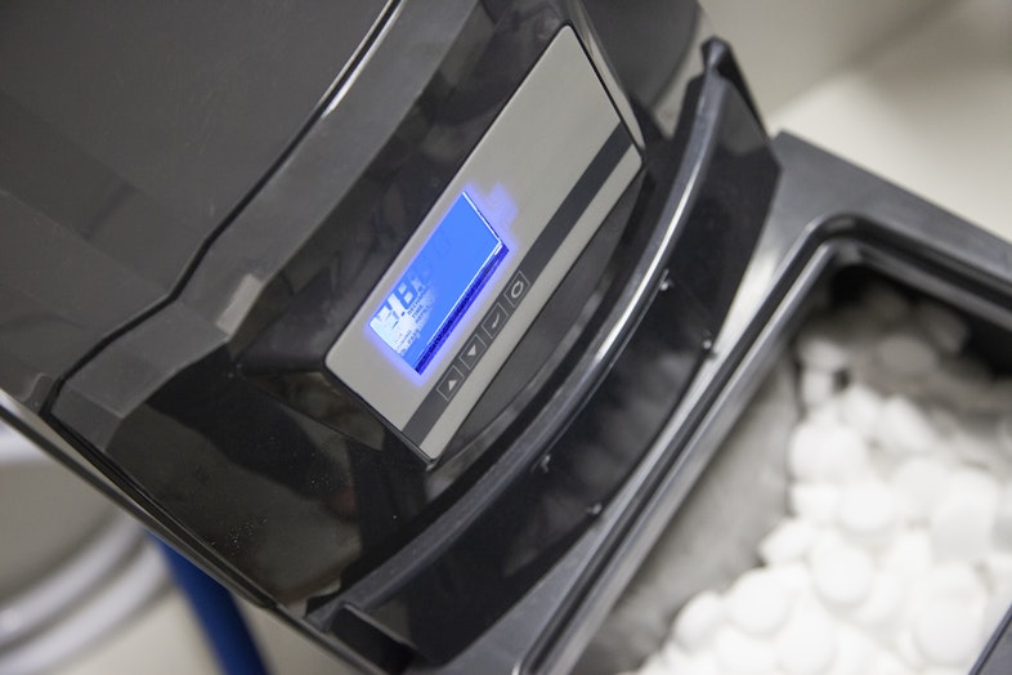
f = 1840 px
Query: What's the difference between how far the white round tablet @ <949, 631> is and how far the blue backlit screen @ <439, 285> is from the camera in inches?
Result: 5
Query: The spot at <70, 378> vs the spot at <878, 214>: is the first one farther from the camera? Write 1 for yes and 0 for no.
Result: 0
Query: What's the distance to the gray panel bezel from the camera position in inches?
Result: 22
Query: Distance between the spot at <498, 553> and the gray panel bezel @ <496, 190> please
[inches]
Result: 5
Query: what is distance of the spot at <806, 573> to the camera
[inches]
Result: 28
